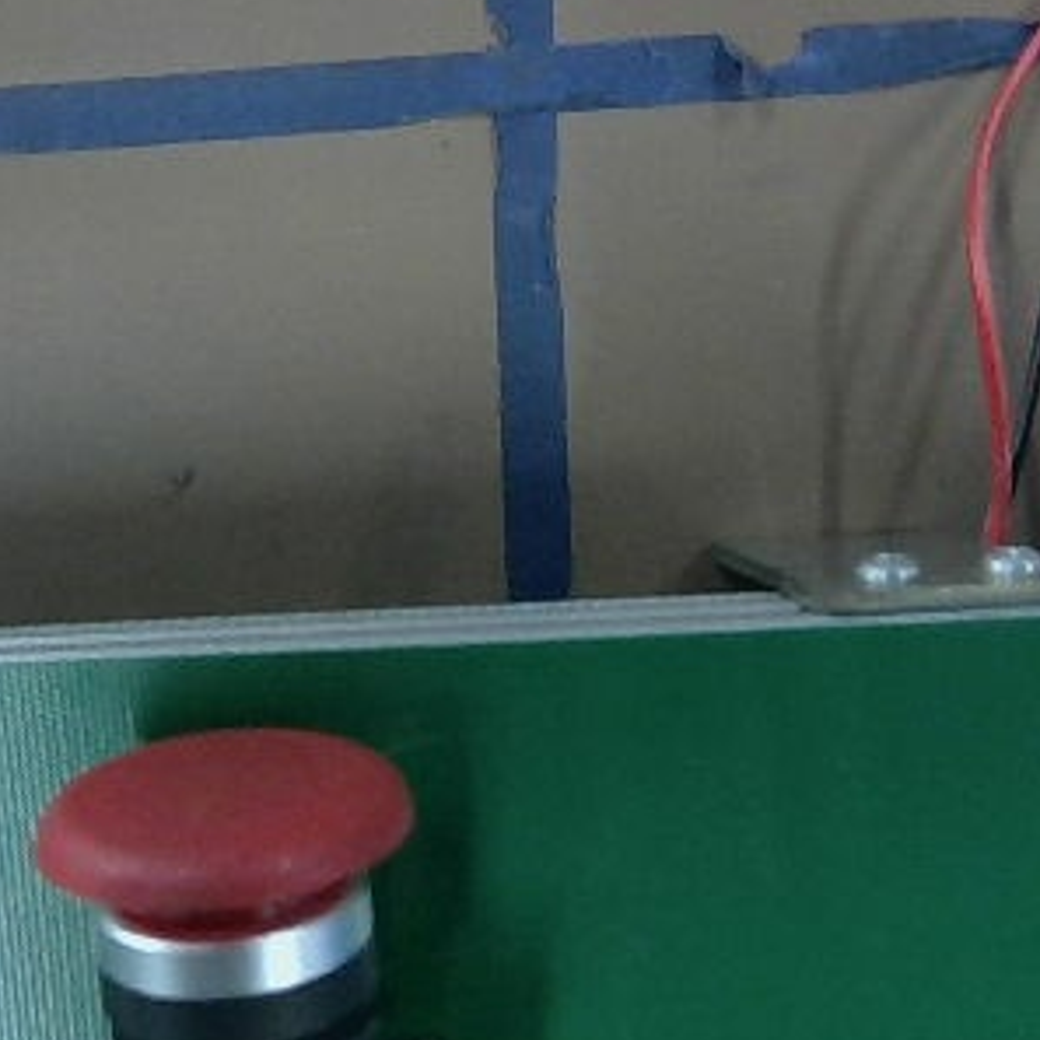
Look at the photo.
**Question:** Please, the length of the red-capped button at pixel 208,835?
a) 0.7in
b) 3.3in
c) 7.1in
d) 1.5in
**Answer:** d

